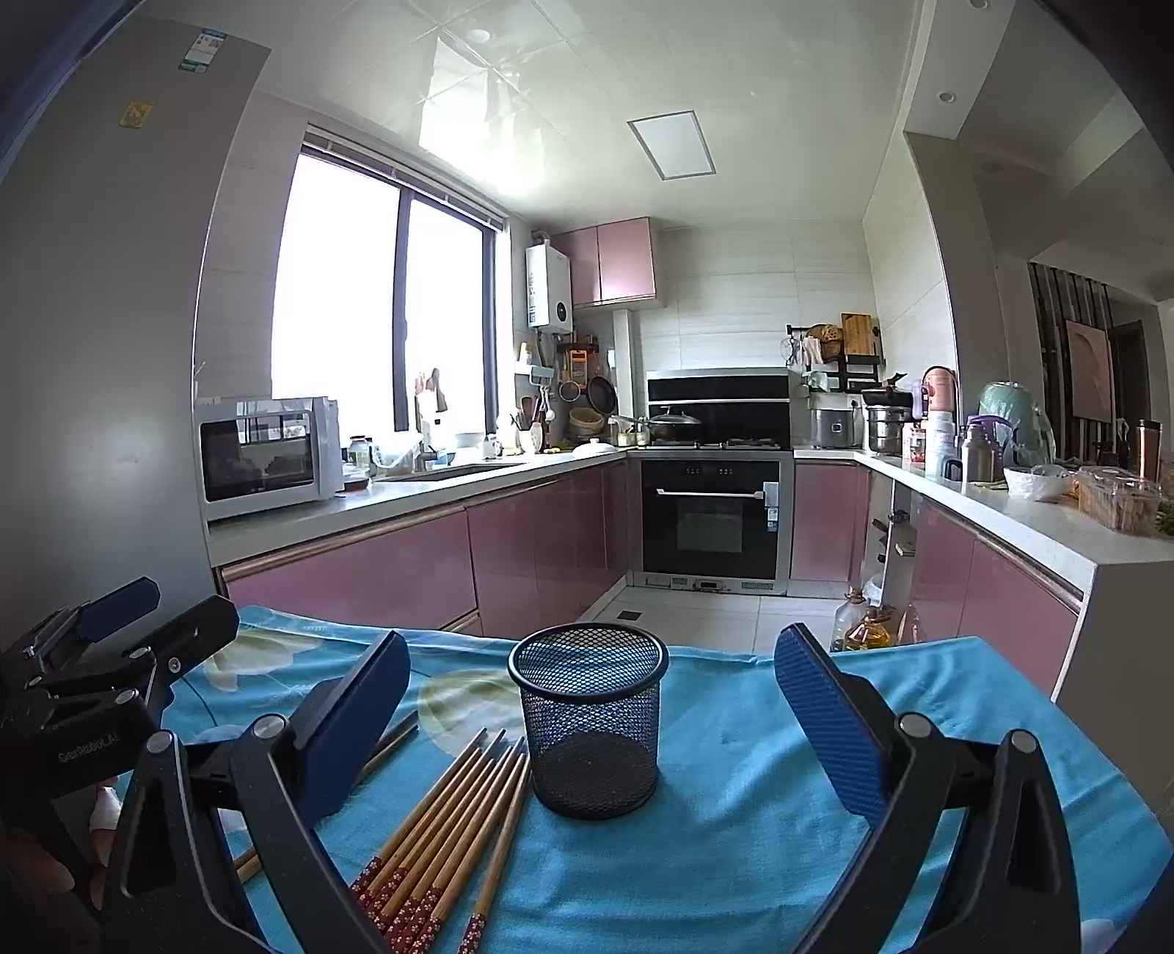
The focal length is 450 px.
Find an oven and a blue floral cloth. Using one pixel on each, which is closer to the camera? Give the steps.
Oven: at (715, 511), depth: about 242.4 cm
Blue floral cloth: at (743, 836), depth: about 19.6 cm
Compare the depths: 19.6 < 242.4
Answer: blue floral cloth
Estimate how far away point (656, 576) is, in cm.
262.8
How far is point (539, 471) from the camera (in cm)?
165.5
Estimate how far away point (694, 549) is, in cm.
251.7
